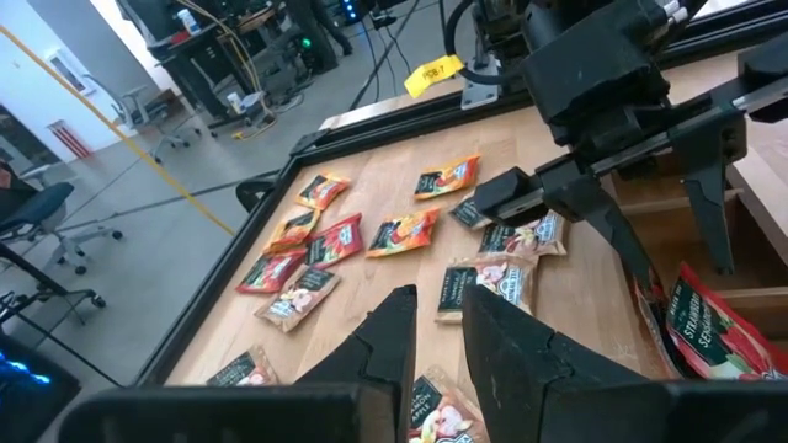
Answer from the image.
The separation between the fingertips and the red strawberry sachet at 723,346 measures 15.5 centimetres.
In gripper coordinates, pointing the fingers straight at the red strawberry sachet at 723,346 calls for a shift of 13.5 centimetres to the right and 5.5 centimetres down.
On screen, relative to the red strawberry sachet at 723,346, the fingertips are higher.
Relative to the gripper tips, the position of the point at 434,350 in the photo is lower.
